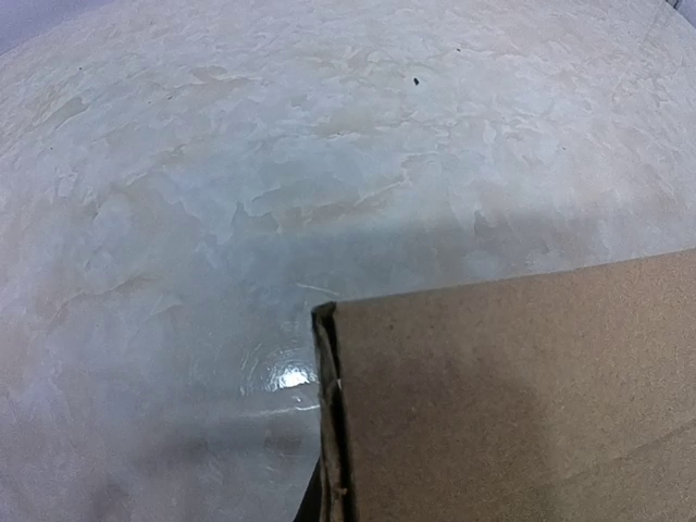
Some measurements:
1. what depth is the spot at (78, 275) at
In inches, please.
6.1 in
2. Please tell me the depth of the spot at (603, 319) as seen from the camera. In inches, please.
6.4 in
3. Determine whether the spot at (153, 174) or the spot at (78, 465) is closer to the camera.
the spot at (78, 465)
